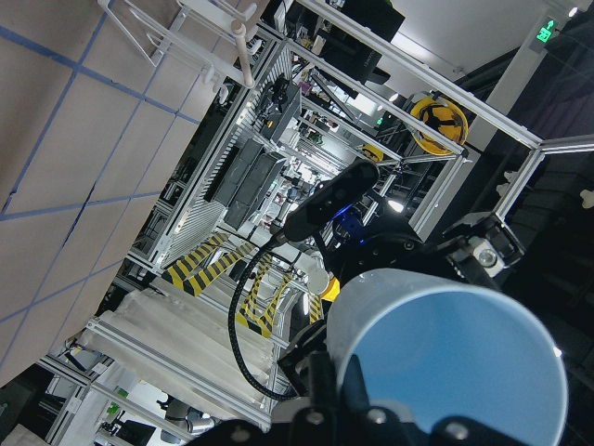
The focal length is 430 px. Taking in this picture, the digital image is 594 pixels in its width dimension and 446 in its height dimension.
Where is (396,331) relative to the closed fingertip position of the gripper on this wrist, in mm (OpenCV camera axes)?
(36, -4, 57)

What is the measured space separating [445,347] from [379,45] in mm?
1156

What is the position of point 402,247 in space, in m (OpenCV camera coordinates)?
(0.069, 0.015, 0.291)

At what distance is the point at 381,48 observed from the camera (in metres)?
1.206

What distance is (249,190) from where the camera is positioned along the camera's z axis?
2135 mm

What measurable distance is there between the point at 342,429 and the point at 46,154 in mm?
658

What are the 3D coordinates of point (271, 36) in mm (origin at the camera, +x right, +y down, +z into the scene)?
(-118, -787, 1803)

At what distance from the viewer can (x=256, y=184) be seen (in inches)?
84.15

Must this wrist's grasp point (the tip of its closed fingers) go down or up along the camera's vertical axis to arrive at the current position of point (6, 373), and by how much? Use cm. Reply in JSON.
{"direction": "down", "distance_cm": 27.4}

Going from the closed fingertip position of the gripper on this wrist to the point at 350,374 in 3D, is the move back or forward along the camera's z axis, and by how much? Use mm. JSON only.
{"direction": "back", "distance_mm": 21}

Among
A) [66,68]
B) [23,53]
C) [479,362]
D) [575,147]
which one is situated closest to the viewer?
[479,362]

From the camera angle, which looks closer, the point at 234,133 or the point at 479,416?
the point at 479,416

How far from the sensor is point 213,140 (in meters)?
1.866

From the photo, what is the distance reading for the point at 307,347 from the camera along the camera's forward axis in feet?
0.884

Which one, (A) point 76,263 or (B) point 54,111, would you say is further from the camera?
(A) point 76,263

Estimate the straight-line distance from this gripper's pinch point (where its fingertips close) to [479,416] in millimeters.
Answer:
71

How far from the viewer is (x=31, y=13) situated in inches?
17.85

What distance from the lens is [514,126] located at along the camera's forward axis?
4.110ft

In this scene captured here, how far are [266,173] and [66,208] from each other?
55.99 inches

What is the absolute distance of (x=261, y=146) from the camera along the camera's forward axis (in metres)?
2.129

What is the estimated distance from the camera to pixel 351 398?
125mm

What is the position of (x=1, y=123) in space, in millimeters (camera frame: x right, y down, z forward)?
(-352, -120, 505)

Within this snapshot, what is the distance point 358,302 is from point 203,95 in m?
1.106

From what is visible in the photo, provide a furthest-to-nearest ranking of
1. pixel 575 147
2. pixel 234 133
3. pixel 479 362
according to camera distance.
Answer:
pixel 234 133
pixel 575 147
pixel 479 362

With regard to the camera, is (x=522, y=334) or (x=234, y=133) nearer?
(x=522, y=334)

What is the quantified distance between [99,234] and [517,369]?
3.351ft

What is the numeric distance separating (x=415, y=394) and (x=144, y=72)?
2.461 feet
